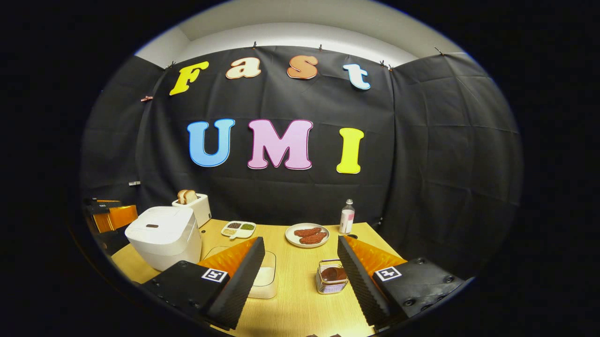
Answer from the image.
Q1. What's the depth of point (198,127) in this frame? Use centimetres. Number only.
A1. 70.4

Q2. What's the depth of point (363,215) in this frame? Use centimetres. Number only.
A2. 93.7

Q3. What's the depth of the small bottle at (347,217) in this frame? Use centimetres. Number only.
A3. 64.4

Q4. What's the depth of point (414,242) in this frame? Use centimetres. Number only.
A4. 66.8

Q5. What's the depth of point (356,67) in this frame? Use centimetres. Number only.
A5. 83.3

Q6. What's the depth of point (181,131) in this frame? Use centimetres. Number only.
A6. 67.4

